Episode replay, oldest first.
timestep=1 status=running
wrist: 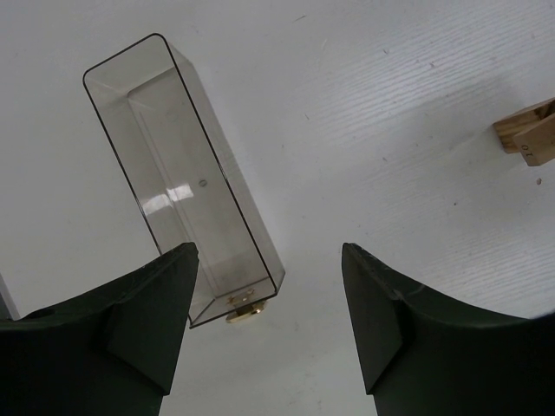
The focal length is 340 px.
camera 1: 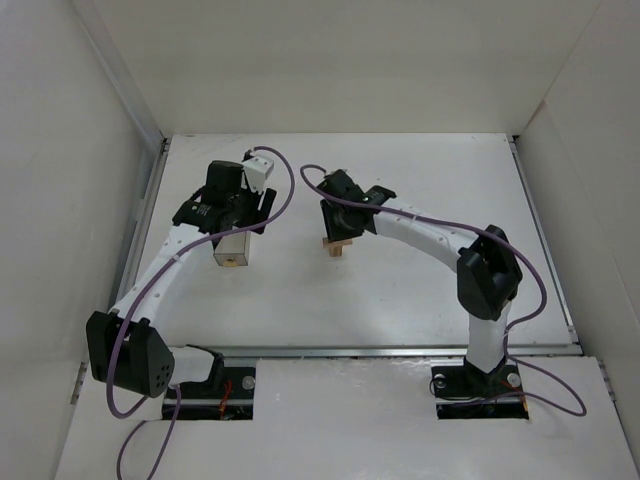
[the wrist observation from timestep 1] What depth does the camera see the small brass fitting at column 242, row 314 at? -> Approximately 28.9 centimetres
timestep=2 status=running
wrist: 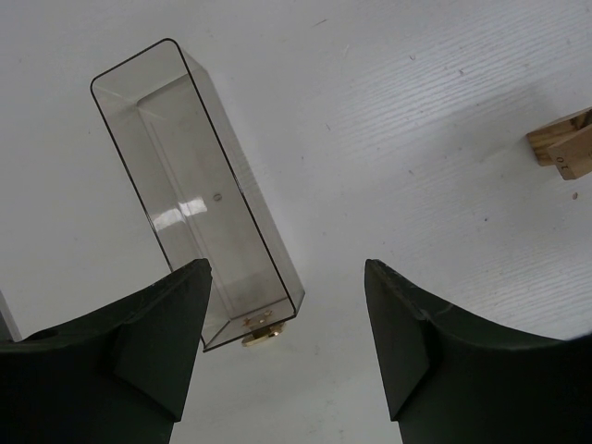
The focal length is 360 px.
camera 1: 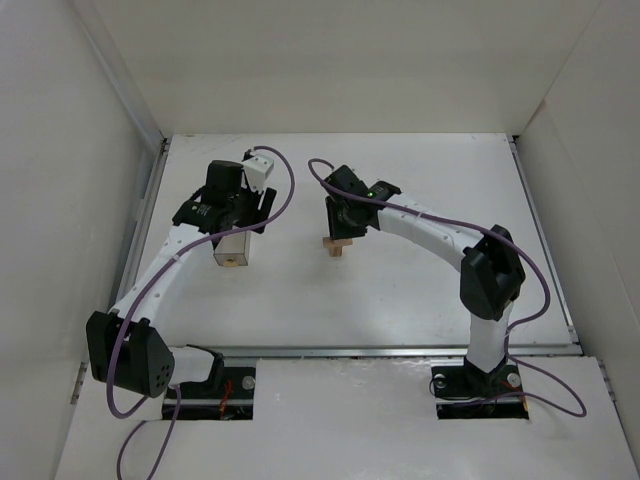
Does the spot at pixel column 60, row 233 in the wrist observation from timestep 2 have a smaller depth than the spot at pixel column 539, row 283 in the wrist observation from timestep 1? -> No
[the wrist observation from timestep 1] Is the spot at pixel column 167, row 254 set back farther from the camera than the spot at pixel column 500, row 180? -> No
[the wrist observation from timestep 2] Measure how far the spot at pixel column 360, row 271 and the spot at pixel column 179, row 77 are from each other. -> Approximately 23.5 centimetres
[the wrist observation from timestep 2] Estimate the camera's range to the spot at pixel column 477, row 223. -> Approximately 30.0 centimetres
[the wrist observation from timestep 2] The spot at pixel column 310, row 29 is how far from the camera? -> Approximately 30.4 centimetres
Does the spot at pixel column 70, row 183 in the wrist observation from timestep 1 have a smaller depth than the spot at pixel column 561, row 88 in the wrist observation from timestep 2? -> No
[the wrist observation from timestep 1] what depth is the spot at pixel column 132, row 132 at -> Approximately 32.0 centimetres
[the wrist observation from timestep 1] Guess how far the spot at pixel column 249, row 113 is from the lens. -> Approximately 31.5 centimetres
